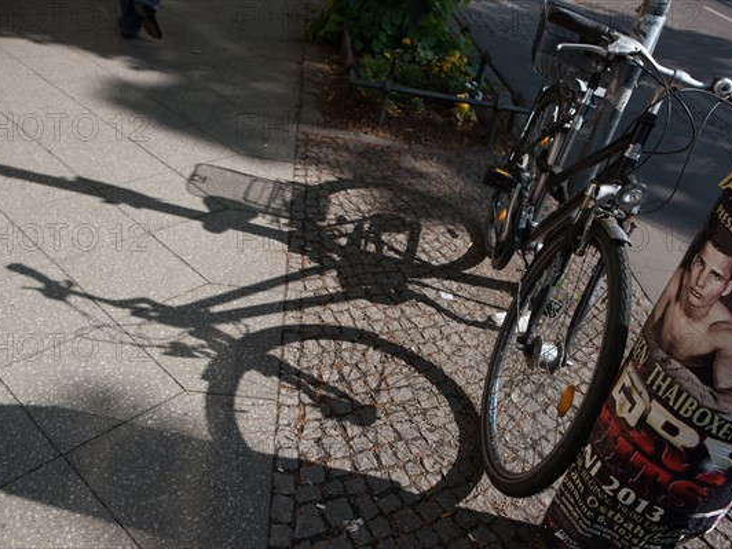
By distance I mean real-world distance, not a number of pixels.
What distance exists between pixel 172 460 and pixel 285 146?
3297 millimetres

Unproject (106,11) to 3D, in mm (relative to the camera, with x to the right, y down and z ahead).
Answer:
(-2830, -2868, 7527)

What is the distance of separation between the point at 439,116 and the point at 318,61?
5.44 ft

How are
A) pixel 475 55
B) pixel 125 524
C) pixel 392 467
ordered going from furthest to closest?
pixel 475 55, pixel 392 467, pixel 125 524

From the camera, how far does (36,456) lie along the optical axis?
2588 millimetres

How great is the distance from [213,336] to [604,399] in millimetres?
1879

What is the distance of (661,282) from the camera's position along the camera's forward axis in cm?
487

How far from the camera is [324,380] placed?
323cm

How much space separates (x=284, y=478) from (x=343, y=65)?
18.1ft

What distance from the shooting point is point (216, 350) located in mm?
3287

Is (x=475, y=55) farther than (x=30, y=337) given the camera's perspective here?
Yes

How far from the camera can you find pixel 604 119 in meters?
4.34

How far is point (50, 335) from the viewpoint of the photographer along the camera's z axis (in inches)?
125

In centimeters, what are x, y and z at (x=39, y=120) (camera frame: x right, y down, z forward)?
(-239, -113, 505)

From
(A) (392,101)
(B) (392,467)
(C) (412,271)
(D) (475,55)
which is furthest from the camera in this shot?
(D) (475,55)

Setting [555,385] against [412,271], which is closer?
[555,385]

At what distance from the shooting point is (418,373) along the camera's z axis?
11.2 ft

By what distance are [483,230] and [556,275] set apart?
1963 mm

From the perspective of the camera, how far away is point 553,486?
9.85 feet

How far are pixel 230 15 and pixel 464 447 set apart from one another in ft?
22.6

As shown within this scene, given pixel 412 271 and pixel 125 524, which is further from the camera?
pixel 412 271

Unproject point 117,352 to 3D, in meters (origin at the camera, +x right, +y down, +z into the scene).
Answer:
(-1.13, 0.36, 3.15)

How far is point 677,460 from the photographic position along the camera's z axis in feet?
6.65
